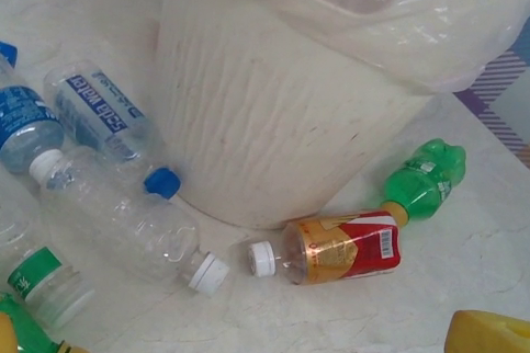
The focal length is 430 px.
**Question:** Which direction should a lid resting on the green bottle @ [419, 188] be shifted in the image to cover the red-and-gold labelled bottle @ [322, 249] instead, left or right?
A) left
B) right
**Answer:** A) left

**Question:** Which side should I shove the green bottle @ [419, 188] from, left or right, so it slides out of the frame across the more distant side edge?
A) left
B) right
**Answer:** B) right

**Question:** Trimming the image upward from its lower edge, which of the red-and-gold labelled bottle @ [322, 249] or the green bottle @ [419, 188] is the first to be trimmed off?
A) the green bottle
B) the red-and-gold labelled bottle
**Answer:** B) the red-and-gold labelled bottle

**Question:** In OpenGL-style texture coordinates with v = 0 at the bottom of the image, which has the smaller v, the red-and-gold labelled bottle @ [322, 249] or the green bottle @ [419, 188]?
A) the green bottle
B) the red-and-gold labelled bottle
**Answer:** B) the red-and-gold labelled bottle

